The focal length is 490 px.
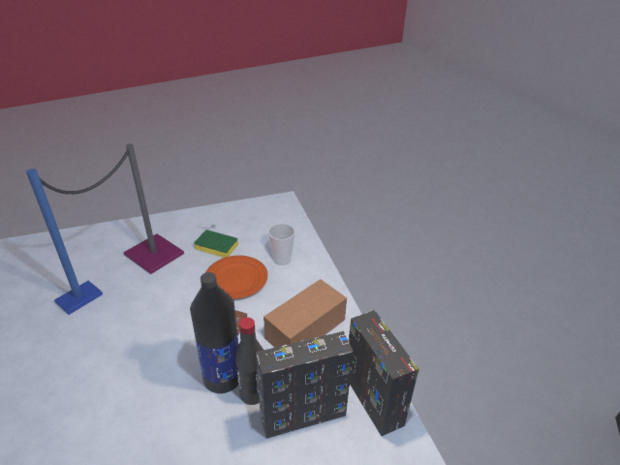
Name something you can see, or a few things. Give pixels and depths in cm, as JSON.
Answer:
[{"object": "cup", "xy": [282, 246], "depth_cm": 137.6}, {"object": "sponge", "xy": [216, 243], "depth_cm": 146.3}, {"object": "box", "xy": [305, 315], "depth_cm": 117.0}, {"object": "plate", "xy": [239, 275], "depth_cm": 138.8}]

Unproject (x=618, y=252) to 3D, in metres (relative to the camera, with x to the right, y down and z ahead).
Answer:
(1.551, 0.100, 2.469)

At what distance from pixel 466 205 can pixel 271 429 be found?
2.089 metres

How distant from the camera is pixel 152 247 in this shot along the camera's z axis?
1.429m

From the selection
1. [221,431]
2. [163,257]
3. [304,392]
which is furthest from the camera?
[163,257]

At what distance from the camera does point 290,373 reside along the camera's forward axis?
2.954ft

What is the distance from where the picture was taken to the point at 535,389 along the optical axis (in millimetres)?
1822

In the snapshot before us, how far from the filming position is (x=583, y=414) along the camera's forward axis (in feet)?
5.731

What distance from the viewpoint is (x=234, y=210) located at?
5.393 ft

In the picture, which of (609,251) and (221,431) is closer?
(221,431)

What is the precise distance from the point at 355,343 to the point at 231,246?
57.2cm

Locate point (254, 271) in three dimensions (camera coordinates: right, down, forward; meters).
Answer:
(-0.159, 0.112, 1.399)

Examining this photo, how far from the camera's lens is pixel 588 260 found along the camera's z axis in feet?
7.928

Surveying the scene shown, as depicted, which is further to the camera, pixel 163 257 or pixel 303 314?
pixel 163 257

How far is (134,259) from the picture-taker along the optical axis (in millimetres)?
1418

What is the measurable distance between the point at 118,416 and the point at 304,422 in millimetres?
396

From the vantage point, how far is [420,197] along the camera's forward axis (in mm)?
2828

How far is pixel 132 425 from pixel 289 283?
0.536 meters
